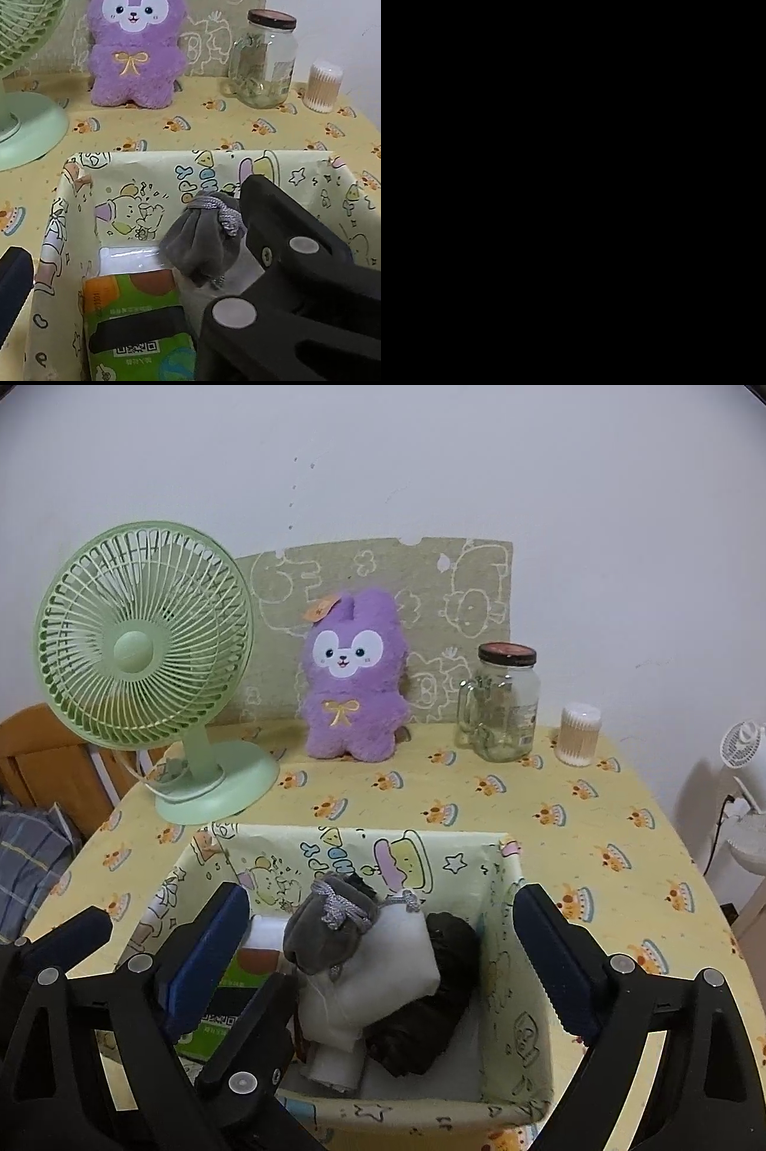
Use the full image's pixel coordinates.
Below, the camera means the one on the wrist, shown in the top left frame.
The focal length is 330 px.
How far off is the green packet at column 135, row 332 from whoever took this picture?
Depth: 16.2 centimetres.

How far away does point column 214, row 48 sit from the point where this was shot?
Estimated at 52.8 centimetres.

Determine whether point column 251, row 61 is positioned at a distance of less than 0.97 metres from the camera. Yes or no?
yes

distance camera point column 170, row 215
About 23.8 centimetres.

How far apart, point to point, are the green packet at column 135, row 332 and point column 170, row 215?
Just about 9.6 centimetres.

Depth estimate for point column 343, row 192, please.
Estimated at 21.8 centimetres.

